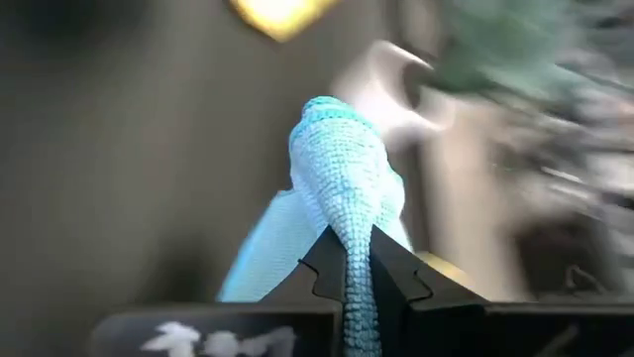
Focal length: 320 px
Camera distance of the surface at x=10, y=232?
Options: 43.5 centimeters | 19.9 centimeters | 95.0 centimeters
19.9 centimeters
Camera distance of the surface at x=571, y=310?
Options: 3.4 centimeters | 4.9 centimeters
3.4 centimeters
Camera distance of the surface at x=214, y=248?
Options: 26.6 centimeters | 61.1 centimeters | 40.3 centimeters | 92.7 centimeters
26.6 centimeters
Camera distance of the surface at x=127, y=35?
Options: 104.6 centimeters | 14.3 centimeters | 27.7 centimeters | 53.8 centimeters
27.7 centimeters
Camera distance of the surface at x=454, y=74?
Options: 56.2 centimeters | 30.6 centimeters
30.6 centimeters
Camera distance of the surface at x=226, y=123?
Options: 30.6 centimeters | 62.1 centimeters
30.6 centimeters
